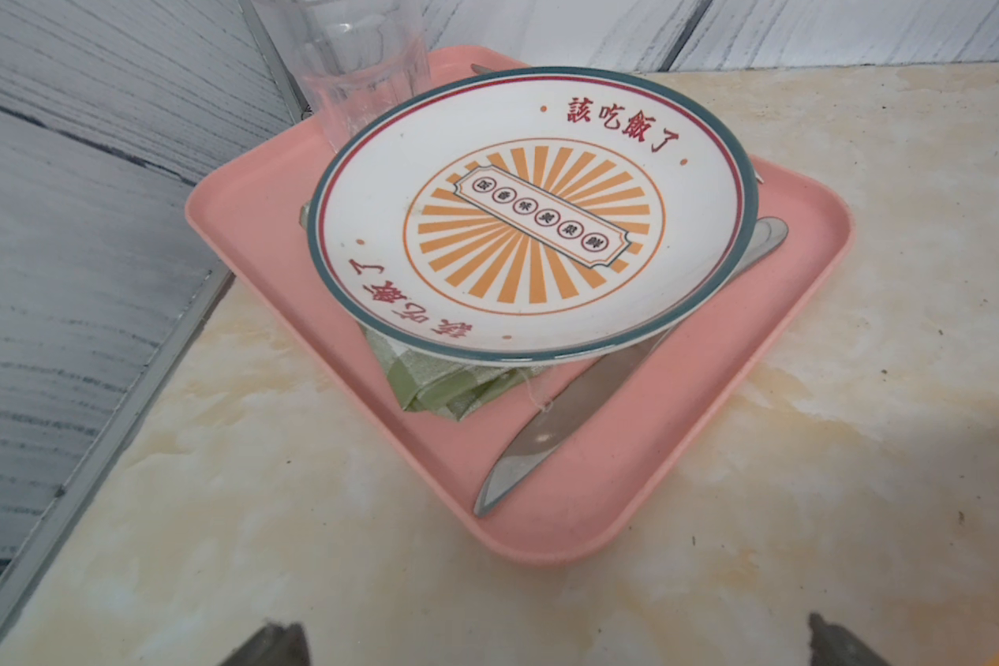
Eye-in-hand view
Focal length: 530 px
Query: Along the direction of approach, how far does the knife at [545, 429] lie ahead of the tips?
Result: About 9.7 cm along the axis.
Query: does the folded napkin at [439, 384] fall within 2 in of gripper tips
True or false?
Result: false
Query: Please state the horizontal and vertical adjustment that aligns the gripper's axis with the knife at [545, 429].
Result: It's 0.7 cm to the right and 3.2 cm down in the gripper's frame.
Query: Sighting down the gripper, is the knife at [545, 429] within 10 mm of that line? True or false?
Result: false
